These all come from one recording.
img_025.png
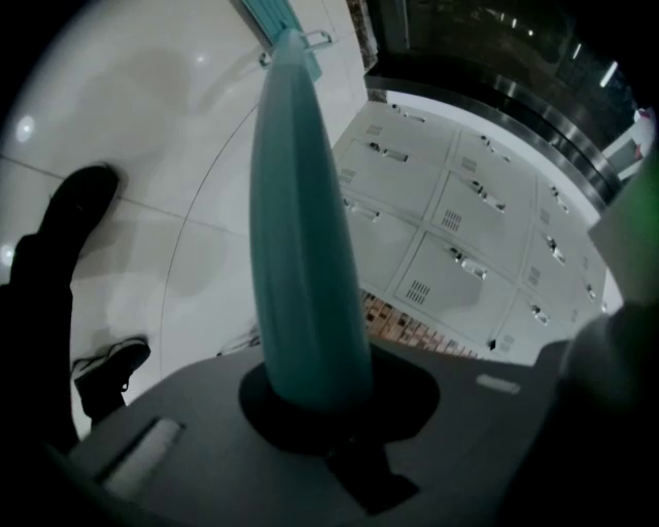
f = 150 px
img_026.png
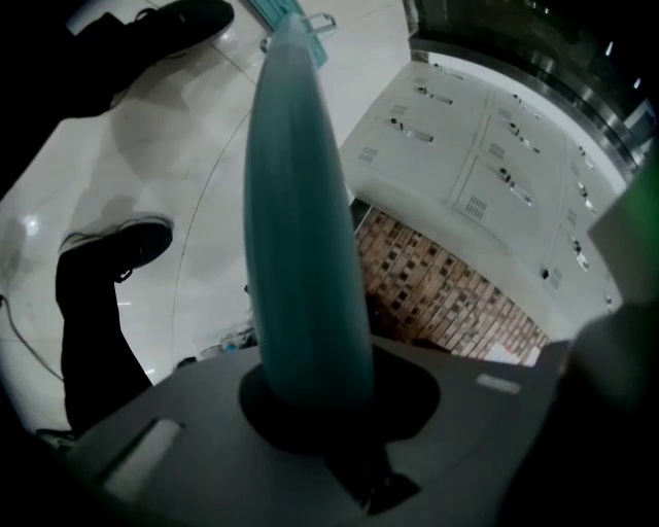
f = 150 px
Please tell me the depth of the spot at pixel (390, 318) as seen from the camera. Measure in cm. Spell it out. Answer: Eighty-five centimetres
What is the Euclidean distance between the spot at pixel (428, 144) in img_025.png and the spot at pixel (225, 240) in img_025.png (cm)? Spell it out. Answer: Eighty-three centimetres
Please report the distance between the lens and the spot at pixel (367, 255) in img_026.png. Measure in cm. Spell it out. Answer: Ninety-two centimetres
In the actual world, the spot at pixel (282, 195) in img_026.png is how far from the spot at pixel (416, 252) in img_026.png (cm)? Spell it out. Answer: Eighty-nine centimetres
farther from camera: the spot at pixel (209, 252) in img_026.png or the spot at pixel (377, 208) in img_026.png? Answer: The spot at pixel (377, 208) in img_026.png
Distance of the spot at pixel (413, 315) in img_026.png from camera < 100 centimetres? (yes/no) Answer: Yes
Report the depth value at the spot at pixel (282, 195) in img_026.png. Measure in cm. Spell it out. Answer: Seven centimetres
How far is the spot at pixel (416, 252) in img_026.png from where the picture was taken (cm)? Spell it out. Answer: Eighty centimetres
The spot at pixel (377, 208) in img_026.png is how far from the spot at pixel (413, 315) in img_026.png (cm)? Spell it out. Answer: Sixty-five centimetres
